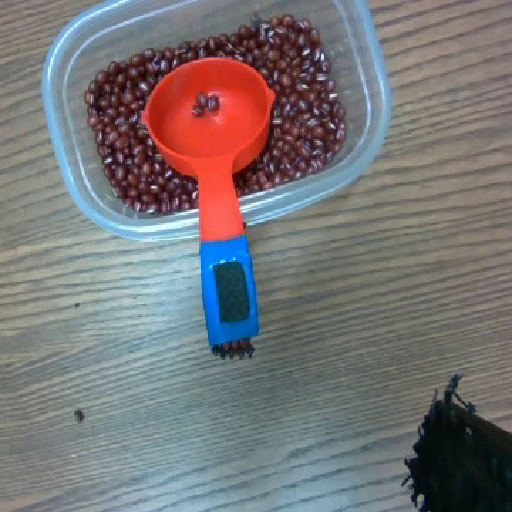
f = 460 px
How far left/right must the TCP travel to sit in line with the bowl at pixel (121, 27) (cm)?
Maybe 4.0 cm left.
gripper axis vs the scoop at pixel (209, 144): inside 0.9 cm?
No.
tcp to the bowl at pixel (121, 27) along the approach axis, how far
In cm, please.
The bowl at pixel (121, 27): 18.1 cm.
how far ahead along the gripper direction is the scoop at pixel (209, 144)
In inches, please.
The scoop at pixel (209, 144): 7.3 in.
